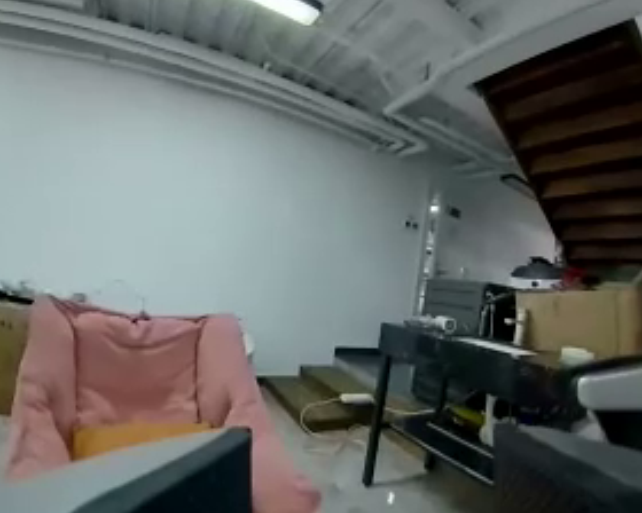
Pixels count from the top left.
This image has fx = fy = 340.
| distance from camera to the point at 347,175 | 3.436 meters |
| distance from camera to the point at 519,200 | 4.434 meters |
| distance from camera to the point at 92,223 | 2.448 meters |
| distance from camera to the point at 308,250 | 3.223 meters |
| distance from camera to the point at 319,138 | 3.321 meters |
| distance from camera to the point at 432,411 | 1.894 meters |
